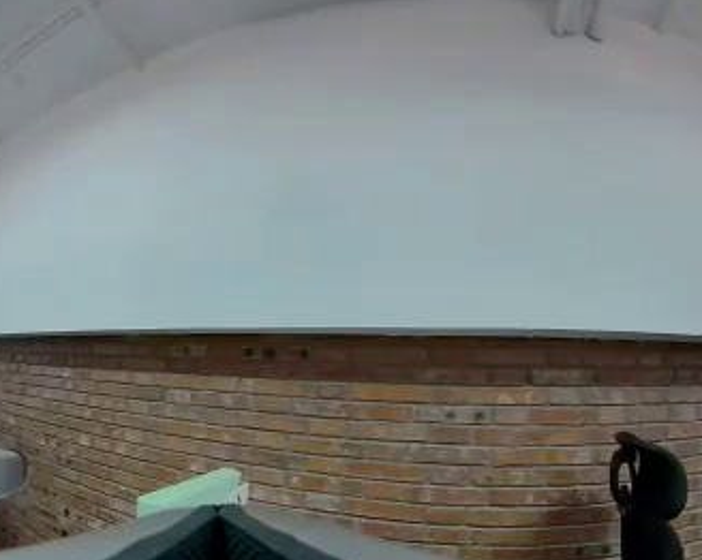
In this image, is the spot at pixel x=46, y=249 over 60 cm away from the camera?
Yes
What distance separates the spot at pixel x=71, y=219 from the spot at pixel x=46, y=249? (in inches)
8.2
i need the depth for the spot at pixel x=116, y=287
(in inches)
39.3
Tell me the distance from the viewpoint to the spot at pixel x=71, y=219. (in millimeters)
1155
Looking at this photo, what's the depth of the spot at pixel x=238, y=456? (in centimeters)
88.9
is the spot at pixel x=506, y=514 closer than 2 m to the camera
Yes
